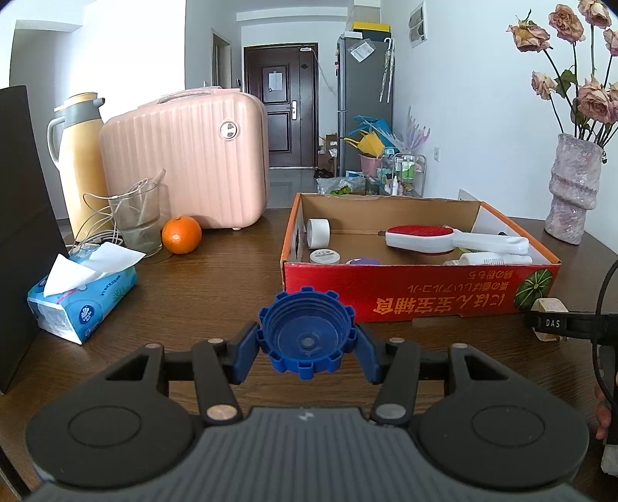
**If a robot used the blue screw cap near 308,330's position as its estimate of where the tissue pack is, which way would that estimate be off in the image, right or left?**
Right

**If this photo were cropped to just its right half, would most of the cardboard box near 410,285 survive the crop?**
Yes

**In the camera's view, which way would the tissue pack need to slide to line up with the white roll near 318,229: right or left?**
Right

